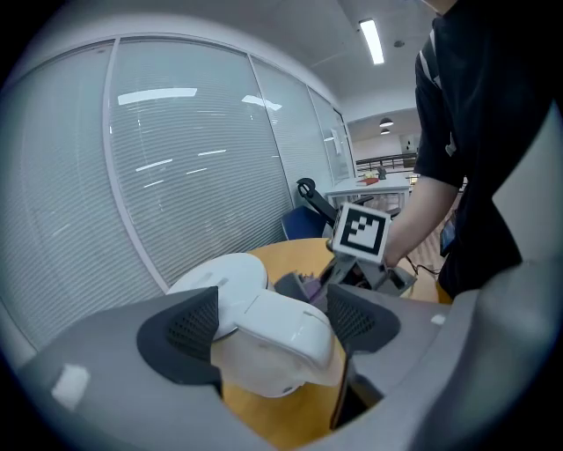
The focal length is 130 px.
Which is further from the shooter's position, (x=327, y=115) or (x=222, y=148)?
(x=327, y=115)

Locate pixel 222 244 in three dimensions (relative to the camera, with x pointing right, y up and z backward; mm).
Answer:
(-349, -126, -747)

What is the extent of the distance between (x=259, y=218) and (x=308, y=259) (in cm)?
51.6

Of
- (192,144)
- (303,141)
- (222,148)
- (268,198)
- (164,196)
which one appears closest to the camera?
(164,196)

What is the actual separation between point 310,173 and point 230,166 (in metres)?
0.991

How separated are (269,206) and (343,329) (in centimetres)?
98.0

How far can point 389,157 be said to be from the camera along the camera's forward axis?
130.09 inches

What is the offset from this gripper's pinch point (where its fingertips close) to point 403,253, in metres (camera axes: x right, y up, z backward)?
(0.180, 0.007, -0.048)

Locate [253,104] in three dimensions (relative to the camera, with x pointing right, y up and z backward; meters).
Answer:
(-0.219, 0.965, -0.849)

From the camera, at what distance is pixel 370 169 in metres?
3.446

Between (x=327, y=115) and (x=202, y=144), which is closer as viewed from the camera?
(x=202, y=144)

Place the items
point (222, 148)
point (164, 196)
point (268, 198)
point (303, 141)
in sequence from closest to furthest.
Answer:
1. point (164, 196)
2. point (222, 148)
3. point (268, 198)
4. point (303, 141)

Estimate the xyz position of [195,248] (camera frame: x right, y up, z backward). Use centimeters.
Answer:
(-45.4, -13.6, -63.1)

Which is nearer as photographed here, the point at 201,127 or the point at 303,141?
the point at 201,127

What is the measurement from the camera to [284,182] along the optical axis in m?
1.139

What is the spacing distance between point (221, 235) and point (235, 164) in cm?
46.1

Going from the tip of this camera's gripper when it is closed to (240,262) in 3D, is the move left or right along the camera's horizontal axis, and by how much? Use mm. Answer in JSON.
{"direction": "left", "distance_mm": 57}

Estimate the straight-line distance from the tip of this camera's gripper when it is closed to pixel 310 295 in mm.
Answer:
116

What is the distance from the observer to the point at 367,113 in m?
2.635

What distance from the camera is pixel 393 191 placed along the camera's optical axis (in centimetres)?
117.1

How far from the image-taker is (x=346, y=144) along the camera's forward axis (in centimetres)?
278.9

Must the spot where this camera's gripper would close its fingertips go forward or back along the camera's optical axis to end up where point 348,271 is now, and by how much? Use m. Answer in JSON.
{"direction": "forward", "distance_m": 0.058}

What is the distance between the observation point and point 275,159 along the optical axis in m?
1.054

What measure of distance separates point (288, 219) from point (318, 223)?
31.4cm

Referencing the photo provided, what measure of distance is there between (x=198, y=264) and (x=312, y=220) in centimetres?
95.3

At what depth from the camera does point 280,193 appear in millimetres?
1101

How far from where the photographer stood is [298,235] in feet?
3.383
